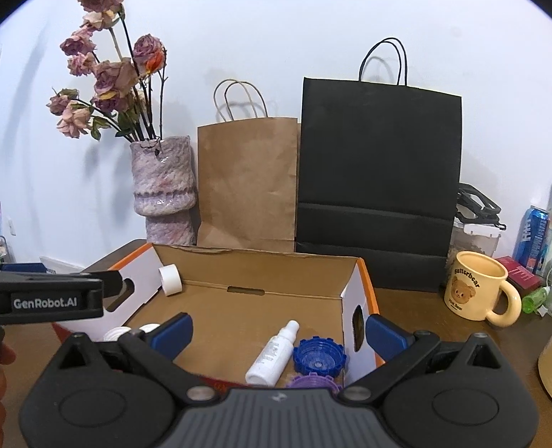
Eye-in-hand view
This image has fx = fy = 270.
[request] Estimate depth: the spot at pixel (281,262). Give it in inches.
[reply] Looks like 14.7 inches.
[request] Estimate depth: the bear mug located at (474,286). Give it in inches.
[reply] Looks like 11.5 inches.
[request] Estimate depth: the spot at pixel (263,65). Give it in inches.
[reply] Looks like 18.2 inches.
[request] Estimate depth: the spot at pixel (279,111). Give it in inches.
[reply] Looks like 19.1 inches.
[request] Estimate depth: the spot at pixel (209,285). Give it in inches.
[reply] Looks like 15.9 inches.
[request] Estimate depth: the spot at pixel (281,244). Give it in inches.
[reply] Looks like 18.5 inches.
